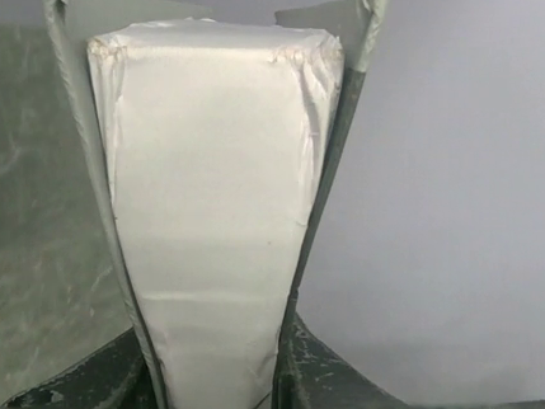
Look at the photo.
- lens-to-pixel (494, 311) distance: 71.1cm
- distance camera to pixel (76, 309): 64.7cm
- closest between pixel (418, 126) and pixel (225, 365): Pixel (225, 365)
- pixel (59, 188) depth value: 71.1cm
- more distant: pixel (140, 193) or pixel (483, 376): Pixel (483, 376)
